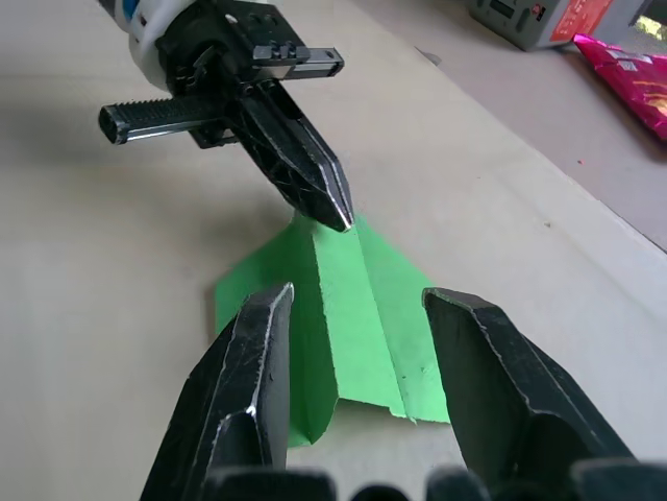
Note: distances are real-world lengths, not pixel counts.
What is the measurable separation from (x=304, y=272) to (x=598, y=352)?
146 millimetres

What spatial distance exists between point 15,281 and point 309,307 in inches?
5.17

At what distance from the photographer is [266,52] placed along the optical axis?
0.16 metres

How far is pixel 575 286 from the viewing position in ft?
0.72

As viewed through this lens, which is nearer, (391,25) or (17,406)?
(17,406)

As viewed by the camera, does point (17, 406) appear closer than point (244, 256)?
Yes

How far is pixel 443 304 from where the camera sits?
3.60 inches

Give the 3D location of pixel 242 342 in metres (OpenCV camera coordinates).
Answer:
(-0.016, 0.016, 0.071)

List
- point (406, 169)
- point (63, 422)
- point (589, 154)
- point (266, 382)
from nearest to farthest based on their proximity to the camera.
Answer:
1. point (266, 382)
2. point (63, 422)
3. point (406, 169)
4. point (589, 154)

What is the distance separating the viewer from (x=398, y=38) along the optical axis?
0.39 metres

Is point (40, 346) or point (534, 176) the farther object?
point (534, 176)

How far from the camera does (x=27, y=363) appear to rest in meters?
0.16

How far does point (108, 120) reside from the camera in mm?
143

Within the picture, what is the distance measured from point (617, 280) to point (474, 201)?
90mm

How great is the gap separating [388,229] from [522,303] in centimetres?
8.0

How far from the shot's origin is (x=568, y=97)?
366mm

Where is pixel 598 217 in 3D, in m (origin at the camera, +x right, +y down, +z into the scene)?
(0.172, -0.020, 0.263)

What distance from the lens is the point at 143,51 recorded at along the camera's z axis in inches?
7.11

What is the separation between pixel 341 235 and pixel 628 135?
11.52 inches

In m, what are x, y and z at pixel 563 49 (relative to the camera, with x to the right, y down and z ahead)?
(0.245, -0.213, 0.432)

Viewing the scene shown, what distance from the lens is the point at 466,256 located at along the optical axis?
22.5cm

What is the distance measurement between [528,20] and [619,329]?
32.9 centimetres

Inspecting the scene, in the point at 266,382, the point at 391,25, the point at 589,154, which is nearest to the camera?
the point at 266,382
